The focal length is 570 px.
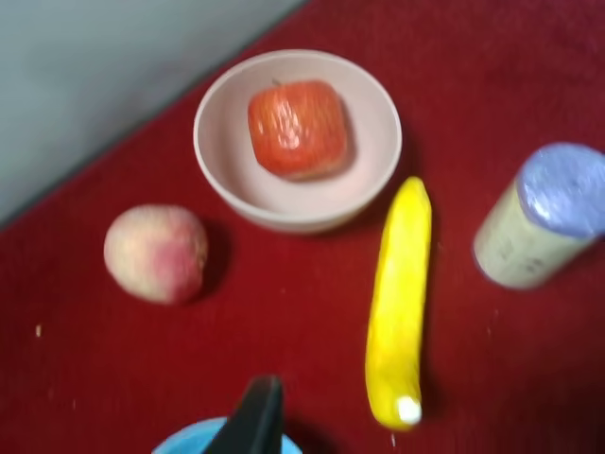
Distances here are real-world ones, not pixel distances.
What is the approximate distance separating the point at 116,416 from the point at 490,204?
0.312 meters

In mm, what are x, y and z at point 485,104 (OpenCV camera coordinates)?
(154, -108, 499)

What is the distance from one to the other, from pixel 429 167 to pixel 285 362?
199 millimetres

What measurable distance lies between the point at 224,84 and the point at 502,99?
24.5 centimetres

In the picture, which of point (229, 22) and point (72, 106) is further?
point (229, 22)

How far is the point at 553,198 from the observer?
1.089 feet

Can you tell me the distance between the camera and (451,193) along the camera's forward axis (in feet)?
1.509

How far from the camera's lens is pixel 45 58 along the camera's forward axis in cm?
38.6

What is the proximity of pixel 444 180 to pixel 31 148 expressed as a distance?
12.46 inches

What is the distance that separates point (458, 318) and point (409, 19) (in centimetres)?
29.6

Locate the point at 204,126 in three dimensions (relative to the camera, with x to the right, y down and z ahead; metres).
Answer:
(-0.072, -0.072, 0.403)

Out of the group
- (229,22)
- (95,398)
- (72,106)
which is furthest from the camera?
(229,22)

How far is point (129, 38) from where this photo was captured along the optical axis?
42.4cm

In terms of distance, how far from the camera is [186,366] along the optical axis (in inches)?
15.19

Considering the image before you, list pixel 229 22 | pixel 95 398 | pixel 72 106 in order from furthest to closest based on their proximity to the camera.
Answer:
pixel 229 22, pixel 72 106, pixel 95 398

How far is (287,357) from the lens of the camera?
0.390 metres

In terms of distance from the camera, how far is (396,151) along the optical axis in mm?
392

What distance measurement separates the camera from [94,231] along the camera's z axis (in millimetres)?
433

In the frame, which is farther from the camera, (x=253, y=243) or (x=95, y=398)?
(x=253, y=243)

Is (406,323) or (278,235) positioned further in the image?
(278,235)

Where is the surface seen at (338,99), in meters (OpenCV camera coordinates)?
(0.024, -0.098, 0.436)

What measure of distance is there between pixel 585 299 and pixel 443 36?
0.267 metres

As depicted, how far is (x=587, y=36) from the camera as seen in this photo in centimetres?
53.2
